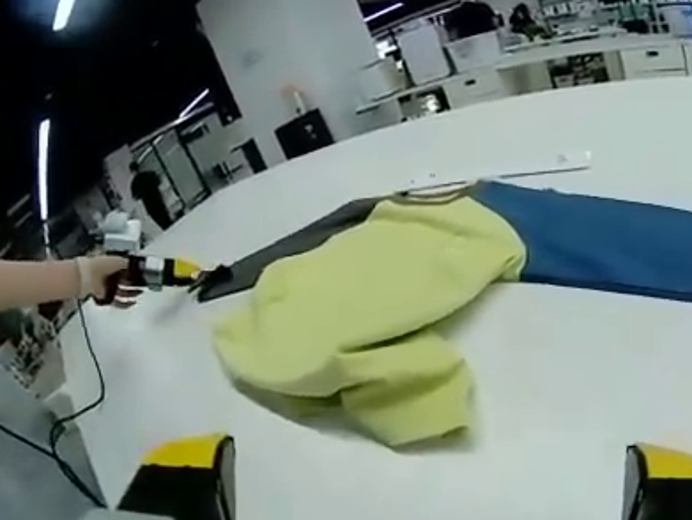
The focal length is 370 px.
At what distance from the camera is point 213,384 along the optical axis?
0.347 meters

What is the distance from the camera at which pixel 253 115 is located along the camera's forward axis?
3.106 m

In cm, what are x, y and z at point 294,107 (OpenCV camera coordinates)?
(-45.7, -123.0, 284.0)

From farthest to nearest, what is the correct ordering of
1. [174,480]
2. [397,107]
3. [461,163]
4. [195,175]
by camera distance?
[195,175] > [397,107] > [461,163] > [174,480]

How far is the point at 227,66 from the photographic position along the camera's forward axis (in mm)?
3001

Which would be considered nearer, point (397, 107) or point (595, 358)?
point (595, 358)

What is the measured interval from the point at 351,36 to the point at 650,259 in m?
3.352

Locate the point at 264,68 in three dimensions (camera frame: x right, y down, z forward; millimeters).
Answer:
(-747, -1584, 2784)

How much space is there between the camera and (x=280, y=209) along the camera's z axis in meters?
0.835

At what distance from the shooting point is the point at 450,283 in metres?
0.291

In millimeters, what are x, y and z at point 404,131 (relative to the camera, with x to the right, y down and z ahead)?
(158, -370, 1020)

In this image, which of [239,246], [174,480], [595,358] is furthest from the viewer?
[239,246]

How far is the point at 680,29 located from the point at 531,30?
10.352 feet

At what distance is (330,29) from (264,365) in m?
3.172

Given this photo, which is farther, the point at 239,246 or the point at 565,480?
the point at 239,246

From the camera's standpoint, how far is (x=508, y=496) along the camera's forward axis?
0.139m

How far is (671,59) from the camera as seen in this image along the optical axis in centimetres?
122.8

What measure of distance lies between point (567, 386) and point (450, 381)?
71 mm

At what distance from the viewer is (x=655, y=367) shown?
14.6 cm

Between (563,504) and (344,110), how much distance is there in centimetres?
302.4

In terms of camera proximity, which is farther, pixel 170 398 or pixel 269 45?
pixel 269 45

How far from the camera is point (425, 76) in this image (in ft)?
7.450

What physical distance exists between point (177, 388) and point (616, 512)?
413 mm
